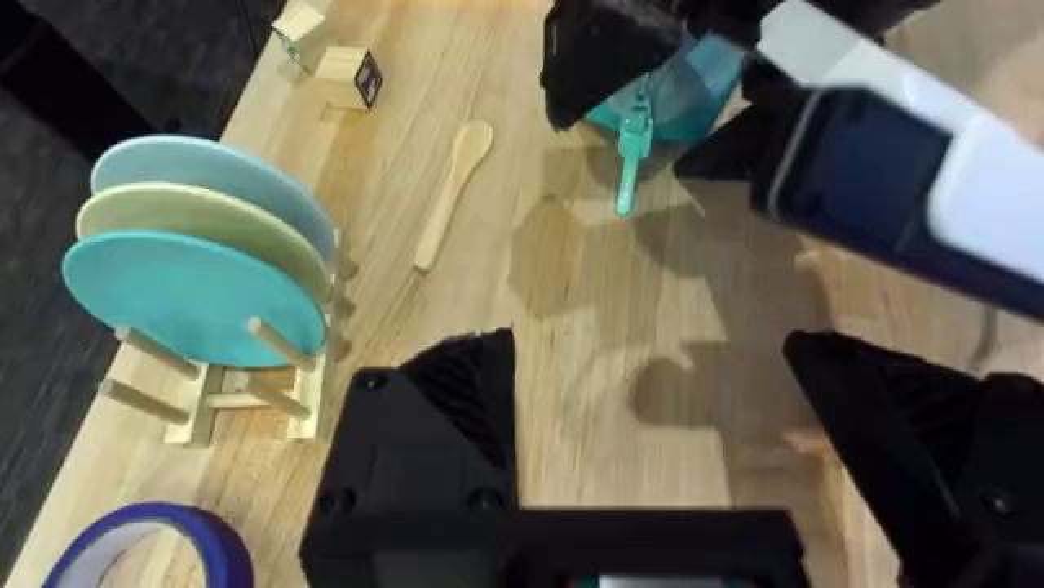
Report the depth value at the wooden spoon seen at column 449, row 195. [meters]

Somewhere near 0.371 meters.

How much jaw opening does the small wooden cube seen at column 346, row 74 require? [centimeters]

The small wooden cube seen at column 346, row 74: about 4.3 centimeters.

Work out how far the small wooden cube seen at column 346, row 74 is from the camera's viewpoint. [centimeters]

Its depth is about 39.2 centimeters.

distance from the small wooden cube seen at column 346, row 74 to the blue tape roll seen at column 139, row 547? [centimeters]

Around 30.1 centimeters.

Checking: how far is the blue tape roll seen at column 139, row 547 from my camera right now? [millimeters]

The depth is 307 millimeters.

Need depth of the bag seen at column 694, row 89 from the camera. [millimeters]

I'd estimate 327 millimeters.

